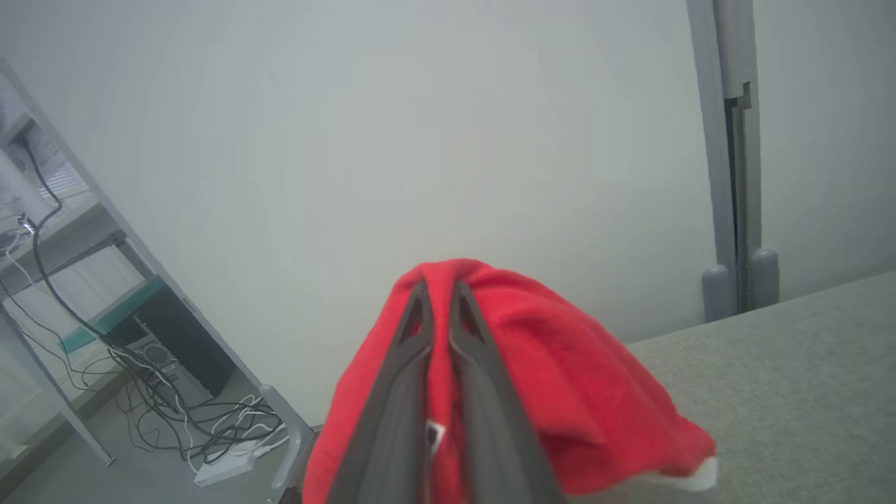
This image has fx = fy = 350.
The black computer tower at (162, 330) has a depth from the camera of 1.315 m.
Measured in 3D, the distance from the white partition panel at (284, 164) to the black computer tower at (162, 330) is 1.225 m.
